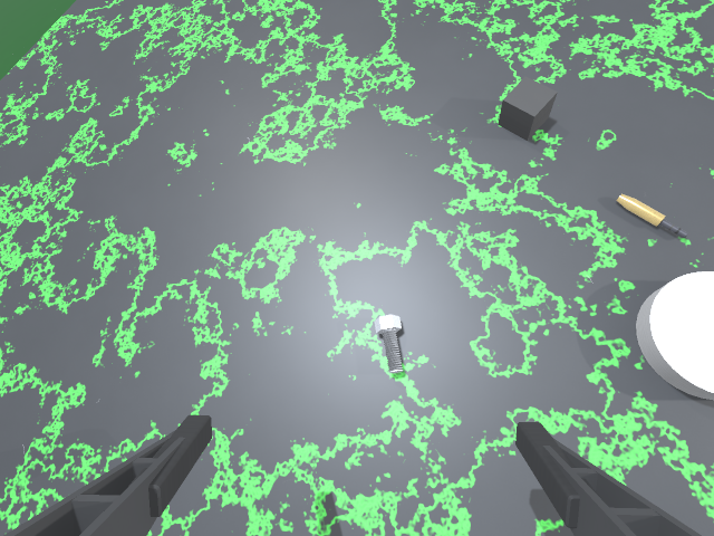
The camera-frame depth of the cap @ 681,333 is 19 centimetres.
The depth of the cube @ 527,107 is 25 centimetres.
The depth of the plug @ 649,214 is 23 centimetres.
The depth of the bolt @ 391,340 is 22 centimetres.
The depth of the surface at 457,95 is 29 centimetres.
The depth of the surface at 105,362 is 26 centimetres.
